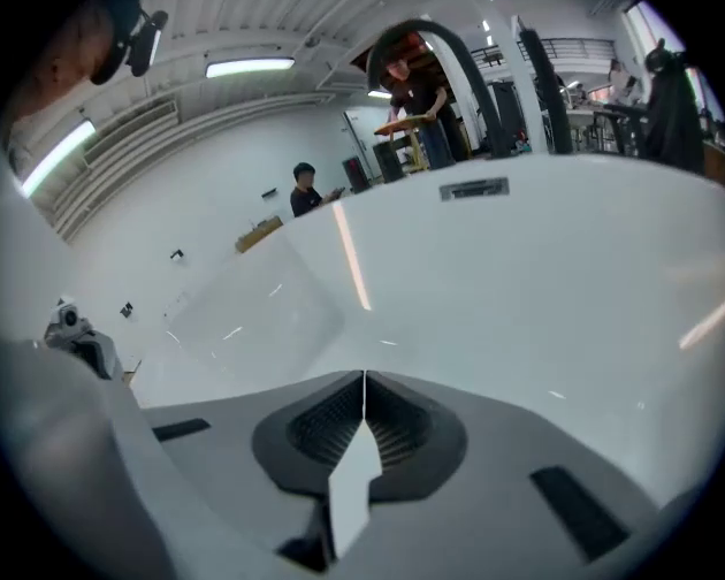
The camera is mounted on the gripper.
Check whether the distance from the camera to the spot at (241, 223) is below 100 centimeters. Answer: no
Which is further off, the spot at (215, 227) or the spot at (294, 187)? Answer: the spot at (294, 187)
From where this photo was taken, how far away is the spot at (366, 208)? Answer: about 35 centimeters
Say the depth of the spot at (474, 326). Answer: about 33 centimeters
